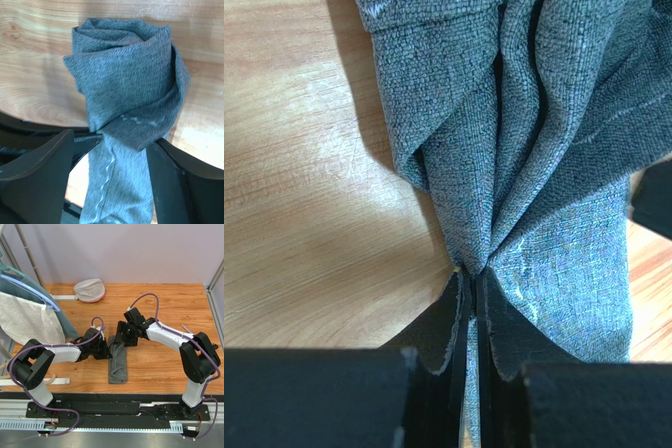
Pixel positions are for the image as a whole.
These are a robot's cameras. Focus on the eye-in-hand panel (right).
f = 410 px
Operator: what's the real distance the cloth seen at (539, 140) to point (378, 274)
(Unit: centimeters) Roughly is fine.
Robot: 7
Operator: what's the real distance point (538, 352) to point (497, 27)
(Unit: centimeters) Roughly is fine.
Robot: 9
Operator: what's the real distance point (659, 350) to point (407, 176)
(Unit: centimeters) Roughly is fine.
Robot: 23
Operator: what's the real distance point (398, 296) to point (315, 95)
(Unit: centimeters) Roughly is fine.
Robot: 7
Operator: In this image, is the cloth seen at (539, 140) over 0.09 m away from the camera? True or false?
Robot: True
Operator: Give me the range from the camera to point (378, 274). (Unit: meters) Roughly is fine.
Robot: 0.14
